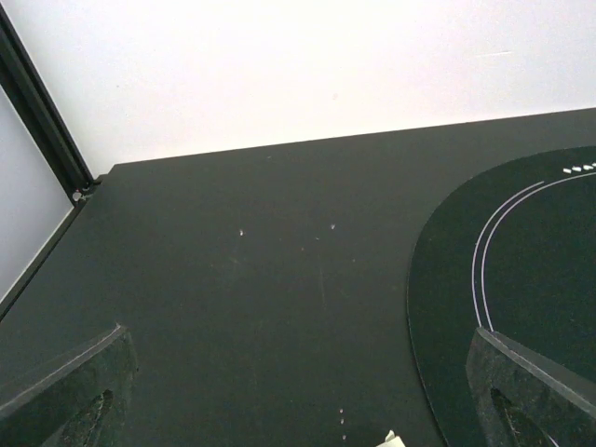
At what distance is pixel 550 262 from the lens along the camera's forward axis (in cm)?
27.1

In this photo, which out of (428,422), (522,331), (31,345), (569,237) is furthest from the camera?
(569,237)

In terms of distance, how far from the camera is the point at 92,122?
1.493ft

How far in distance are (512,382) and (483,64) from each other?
0.460 meters

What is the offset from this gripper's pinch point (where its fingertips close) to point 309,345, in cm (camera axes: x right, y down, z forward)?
(0.6, 4.6, 14.4)

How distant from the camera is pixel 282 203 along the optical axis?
0.373 metres

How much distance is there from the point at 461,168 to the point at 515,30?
179mm

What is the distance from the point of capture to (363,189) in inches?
14.84

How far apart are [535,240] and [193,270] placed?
0.281 meters

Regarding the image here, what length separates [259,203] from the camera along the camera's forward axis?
378 millimetres

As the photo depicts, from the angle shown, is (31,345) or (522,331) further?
(31,345)

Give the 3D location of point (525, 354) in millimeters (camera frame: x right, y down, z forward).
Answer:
(46, 26, 74)

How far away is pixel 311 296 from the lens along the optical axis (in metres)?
0.273

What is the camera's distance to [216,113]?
45.5cm

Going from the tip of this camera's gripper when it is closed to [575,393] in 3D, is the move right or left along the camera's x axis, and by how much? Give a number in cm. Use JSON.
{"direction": "right", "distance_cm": 4.5}

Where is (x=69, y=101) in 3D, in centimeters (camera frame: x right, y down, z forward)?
(-27.8, -15.0, 43.7)

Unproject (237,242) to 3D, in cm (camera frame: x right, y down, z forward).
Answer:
(-5.5, 1.5, 33.2)

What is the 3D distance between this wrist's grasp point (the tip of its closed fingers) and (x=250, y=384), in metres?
0.146

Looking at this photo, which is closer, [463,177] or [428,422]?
[428,422]

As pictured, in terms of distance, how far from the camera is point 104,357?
8.4 centimetres

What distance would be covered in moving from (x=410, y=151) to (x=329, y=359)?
0.940 ft

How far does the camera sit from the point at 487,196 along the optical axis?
343mm

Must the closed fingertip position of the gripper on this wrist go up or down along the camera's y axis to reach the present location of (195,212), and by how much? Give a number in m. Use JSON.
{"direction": "up", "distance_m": 0.047}

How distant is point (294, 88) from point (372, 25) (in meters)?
0.110

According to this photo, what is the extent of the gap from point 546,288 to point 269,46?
1.172ft

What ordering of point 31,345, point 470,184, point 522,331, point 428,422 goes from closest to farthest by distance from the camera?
point 428,422, point 522,331, point 31,345, point 470,184
